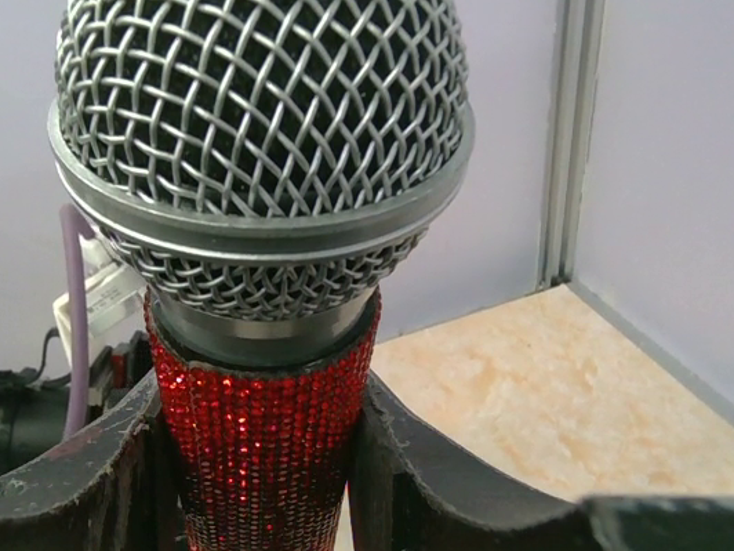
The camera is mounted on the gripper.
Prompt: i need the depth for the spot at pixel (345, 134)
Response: About 2.6 in.

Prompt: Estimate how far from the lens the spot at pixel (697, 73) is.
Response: About 21.4 in.

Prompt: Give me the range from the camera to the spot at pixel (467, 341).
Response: About 26.9 in.

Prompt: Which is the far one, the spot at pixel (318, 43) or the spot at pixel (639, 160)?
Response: The spot at pixel (639, 160).

